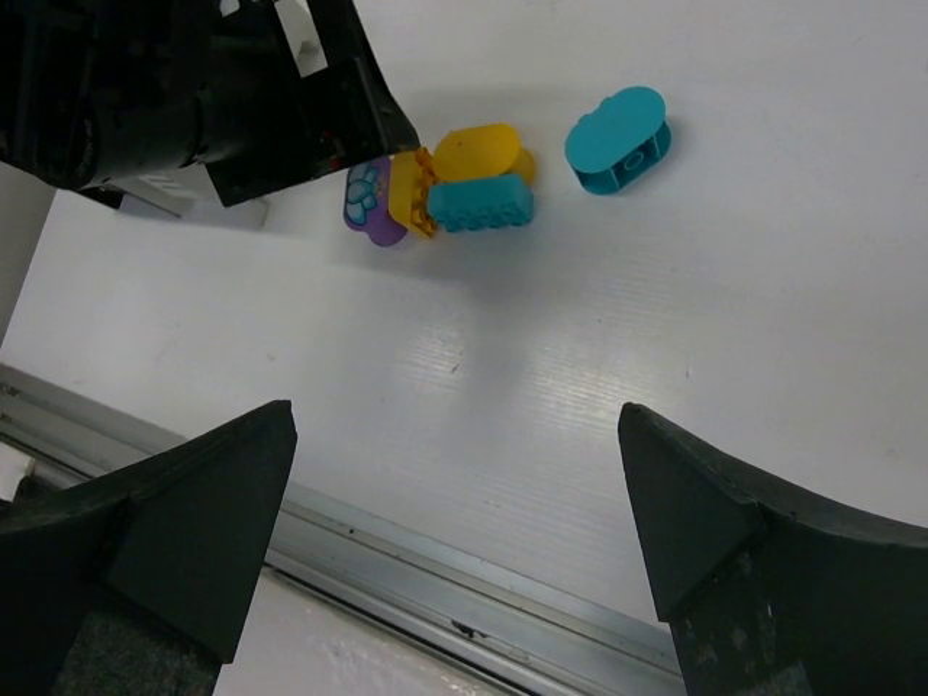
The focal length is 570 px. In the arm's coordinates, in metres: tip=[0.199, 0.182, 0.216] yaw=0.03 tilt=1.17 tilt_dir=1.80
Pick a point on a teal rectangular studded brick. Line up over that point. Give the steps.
Teal rectangular studded brick: at (500, 202)
Spot straight below the gripper: (623, 458)
Offset right in the picture ~ -0.057 m
Offset up in the picture ~ 0.157 m
Picture right, in the arm's axes = (cos(yaw), sin(yaw)) = (cos(0.03), sin(0.03)) = (1.000, 0.030)
Picture up, in the arm's axes = (-sin(yaw), cos(yaw)) = (-0.030, 1.000)
Move = offset right * picture right + offset up * picture up = -0.057 * (1.000, 0.030) + 0.157 * (-0.030, 1.000) = (-0.062, 0.155) m
Goal = tip + move = (0.199, 0.182) + (-0.062, 0.155) = (0.137, 0.337) m
Length of the move = sqrt((-0.062)**2 + 0.155**2) = 0.167 m
Lined up to begin with (within 0.02 m)? 0.167 >= 0.02, so no
